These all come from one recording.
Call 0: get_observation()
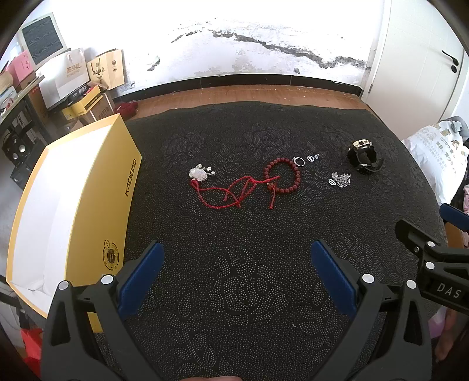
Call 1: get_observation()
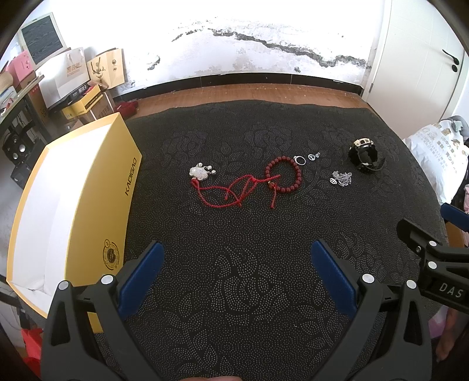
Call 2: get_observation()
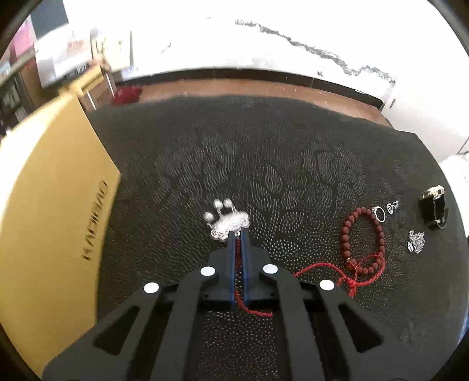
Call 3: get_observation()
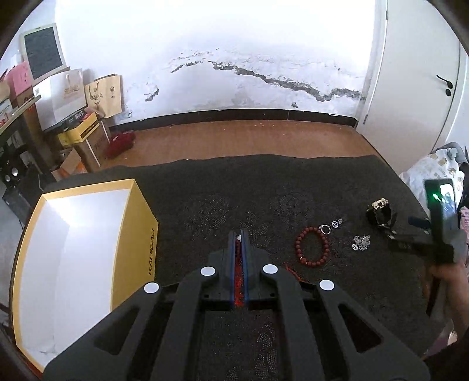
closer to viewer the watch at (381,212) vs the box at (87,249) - The box
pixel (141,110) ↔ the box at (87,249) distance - 145cm
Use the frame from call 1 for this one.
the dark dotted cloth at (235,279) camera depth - 20cm
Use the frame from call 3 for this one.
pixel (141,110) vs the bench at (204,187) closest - The bench at (204,187)
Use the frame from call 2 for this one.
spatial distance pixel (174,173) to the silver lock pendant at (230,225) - 8cm
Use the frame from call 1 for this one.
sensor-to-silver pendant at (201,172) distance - 28cm
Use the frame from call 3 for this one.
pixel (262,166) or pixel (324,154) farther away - Pixel (324,154)
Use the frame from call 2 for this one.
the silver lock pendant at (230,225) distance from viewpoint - 15cm
